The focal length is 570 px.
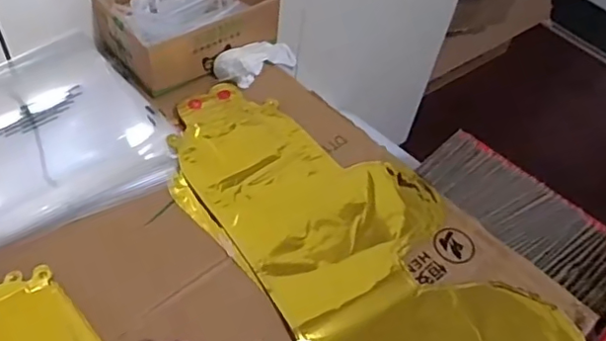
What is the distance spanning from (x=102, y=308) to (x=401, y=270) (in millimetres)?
272

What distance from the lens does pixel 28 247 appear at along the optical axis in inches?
20.05

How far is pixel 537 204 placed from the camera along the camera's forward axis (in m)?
0.965

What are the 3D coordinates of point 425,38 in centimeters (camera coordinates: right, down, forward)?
(29.4, -32.2, 142.6)

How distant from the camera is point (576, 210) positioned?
96.0cm

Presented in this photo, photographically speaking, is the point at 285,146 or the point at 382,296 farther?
the point at 285,146

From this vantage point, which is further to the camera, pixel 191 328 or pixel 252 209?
pixel 252 209

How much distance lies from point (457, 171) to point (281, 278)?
0.550 metres

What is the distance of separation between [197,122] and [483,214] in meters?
0.559

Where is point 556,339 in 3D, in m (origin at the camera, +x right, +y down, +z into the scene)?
(0.215, 0.145, 0.517)

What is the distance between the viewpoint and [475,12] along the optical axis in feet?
5.387

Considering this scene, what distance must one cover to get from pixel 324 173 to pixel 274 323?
0.176 m

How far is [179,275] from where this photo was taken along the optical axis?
1.677ft

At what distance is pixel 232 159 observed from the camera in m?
0.590

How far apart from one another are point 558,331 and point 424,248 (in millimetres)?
129

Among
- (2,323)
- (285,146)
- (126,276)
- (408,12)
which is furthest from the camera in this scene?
(408,12)

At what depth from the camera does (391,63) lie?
1.463 meters

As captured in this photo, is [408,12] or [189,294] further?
[408,12]

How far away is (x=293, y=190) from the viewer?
1.905 ft

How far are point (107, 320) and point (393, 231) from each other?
0.275 meters

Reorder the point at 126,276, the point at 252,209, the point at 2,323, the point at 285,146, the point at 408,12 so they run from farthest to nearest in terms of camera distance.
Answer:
1. the point at 408,12
2. the point at 285,146
3. the point at 252,209
4. the point at 126,276
5. the point at 2,323

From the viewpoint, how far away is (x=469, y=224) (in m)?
0.584

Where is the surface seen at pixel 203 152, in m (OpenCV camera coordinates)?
(-0.105, -0.019, 0.591)
